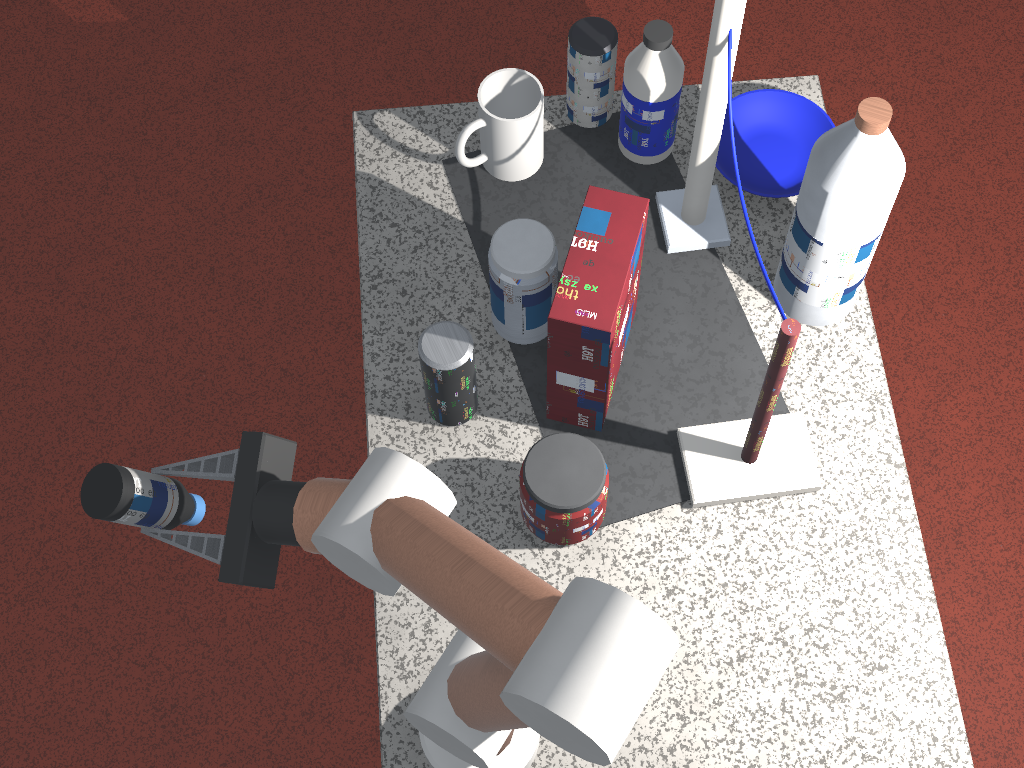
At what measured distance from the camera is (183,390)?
228.0 centimetres

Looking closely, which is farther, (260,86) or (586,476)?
(260,86)

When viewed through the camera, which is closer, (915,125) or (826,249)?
(826,249)

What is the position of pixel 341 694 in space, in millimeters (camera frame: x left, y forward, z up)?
(242, 2060, -440)

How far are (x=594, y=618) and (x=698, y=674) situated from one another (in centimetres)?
47.1

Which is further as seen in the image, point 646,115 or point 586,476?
point 646,115

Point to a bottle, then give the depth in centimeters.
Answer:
(840, 216), 134.8 centimeters

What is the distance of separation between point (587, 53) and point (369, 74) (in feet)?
3.587

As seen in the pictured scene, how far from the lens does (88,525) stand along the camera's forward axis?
218.1cm

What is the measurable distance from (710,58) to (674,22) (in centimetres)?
131.7

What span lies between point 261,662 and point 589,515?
88.2cm

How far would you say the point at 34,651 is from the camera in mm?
2095

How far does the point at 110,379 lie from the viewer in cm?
229.1

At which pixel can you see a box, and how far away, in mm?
[594,307], 1299 mm

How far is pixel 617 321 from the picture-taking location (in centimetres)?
133.1

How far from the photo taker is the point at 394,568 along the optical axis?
1115 mm

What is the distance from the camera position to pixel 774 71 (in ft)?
8.342

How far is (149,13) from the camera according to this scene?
2623 millimetres

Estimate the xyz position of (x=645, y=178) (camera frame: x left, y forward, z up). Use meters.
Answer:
(-0.148, 1.615, 0.229)
